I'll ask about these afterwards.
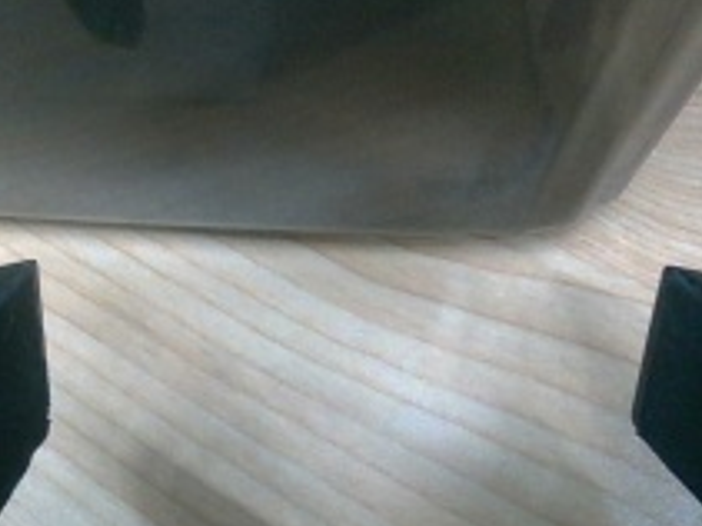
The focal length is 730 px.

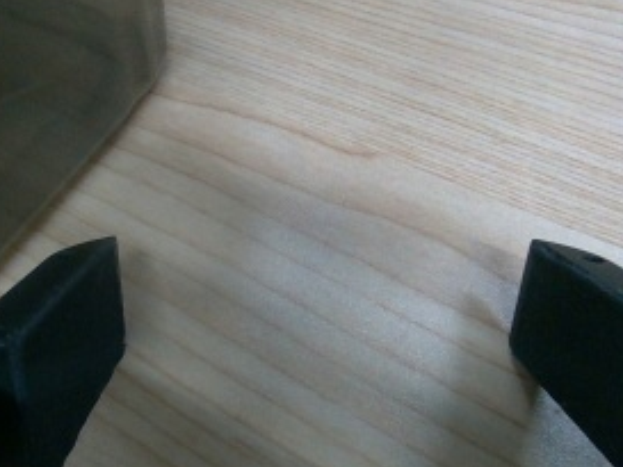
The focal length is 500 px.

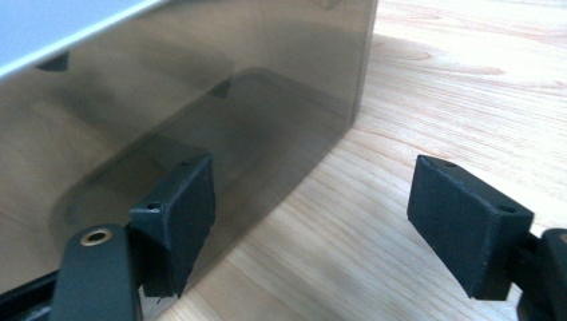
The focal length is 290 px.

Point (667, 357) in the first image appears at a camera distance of 9 centimeters.
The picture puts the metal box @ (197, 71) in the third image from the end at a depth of 8 centimeters.
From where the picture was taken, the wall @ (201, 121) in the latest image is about 8 centimeters away.
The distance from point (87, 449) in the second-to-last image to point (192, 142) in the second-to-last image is 7 centimeters.
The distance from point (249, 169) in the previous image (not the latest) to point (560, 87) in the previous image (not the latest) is 9 centimeters.
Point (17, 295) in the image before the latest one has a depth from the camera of 7 centimeters.
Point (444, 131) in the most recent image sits 18 centimeters from the camera.
